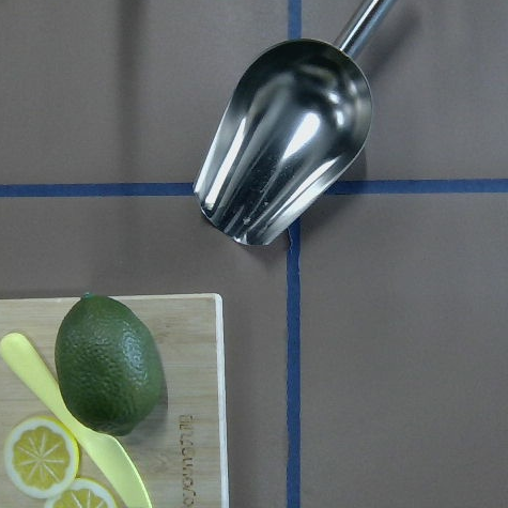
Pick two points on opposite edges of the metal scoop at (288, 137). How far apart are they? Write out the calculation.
Physical span ≈ 16.6 cm
Opposite edges: (237, 241), (344, 27)
Apparent span = √((344 - 237)² + (241 - 27)²) = 239 px
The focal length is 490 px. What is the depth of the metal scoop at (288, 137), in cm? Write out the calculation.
Depth = focal length · physical span / apparent span = 490 · 16.6 / 239 = 34.0 cm
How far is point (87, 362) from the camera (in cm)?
30.5
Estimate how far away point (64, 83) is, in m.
0.395
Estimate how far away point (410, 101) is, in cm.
37.1
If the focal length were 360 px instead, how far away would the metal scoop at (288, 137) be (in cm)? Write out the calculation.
Depth = focal length · physical span / apparent span = 360 · 16.6 / 239 = 25.0 cm
